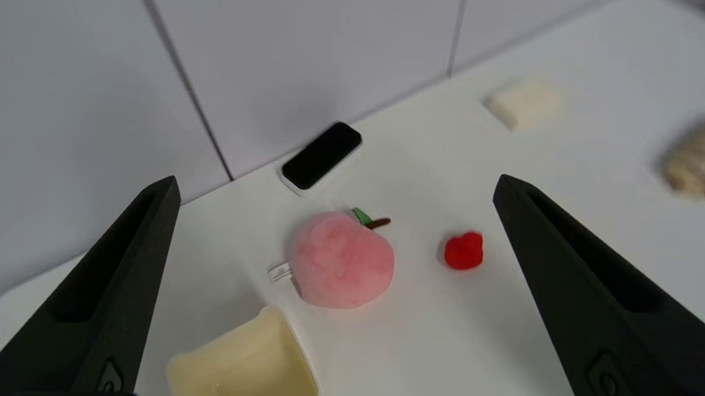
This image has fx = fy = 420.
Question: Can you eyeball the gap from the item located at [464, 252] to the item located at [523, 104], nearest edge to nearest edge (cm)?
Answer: 20.9

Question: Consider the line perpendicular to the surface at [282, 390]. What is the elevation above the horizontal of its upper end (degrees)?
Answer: 84

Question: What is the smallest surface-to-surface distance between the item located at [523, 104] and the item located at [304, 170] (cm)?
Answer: 20.7

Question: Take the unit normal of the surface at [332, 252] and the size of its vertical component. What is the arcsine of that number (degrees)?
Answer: 72

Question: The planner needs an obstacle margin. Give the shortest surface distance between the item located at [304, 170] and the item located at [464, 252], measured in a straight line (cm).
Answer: 19.2

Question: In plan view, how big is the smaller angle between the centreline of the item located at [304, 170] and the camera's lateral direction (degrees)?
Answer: 46

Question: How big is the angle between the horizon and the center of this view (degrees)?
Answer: 57

